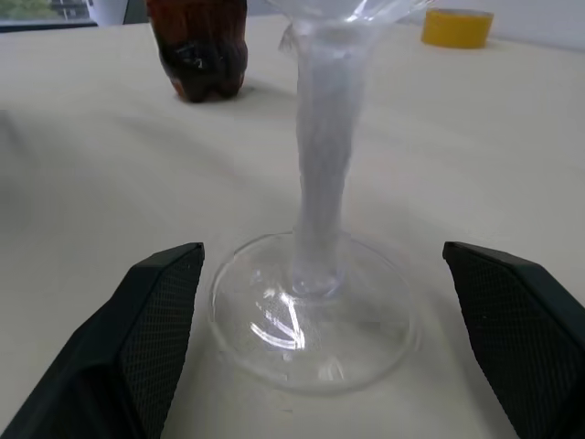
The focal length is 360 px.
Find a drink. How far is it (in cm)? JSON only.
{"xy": [197, 32], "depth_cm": 25.3}
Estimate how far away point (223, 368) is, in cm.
10.7
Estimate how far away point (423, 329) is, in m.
0.117
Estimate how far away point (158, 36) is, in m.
0.262
